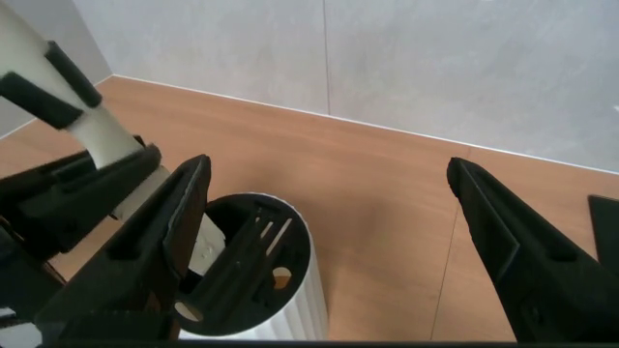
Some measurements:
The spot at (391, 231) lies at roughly 52.7 centimetres from the camera.
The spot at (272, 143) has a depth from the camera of 73.0 centimetres.
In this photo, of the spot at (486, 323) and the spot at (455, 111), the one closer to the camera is the spot at (486, 323).
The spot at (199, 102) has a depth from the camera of 89.8 centimetres.
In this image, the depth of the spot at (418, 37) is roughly 57.6 centimetres.
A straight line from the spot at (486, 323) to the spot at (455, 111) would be 40.3 centimetres long.
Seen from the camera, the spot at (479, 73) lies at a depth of 57.4 centimetres.
